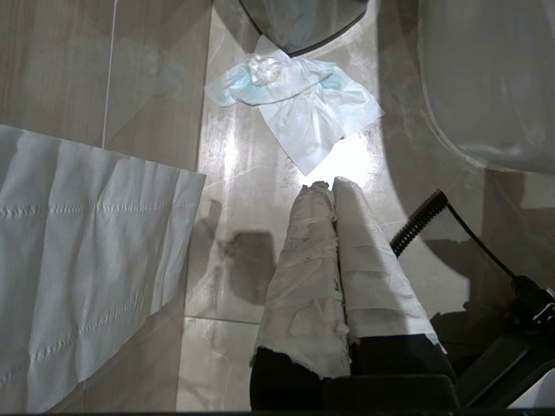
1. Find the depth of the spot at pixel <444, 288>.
approximately 576 mm
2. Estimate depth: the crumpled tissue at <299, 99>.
approximately 576 mm
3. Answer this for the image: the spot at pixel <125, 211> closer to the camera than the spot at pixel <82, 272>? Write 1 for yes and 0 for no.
0
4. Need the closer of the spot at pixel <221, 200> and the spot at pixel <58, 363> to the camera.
the spot at pixel <58, 363>
